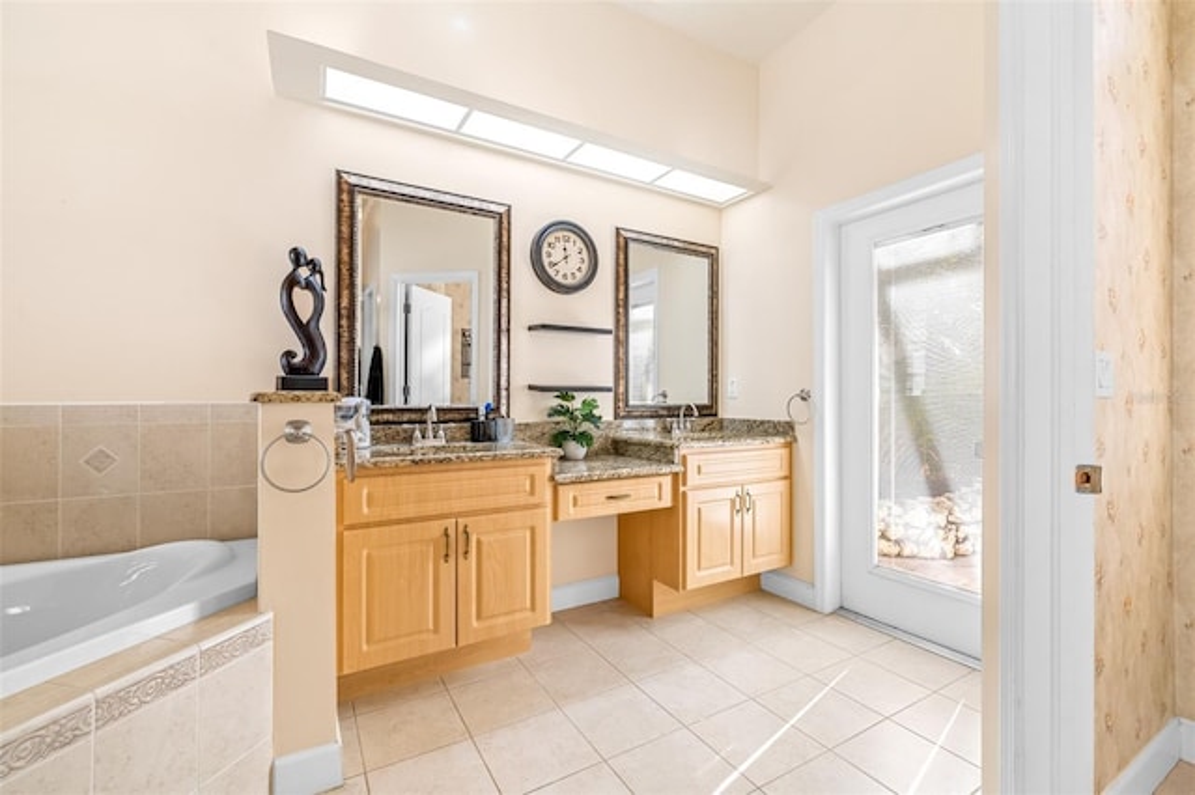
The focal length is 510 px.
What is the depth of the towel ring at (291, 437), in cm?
142.9
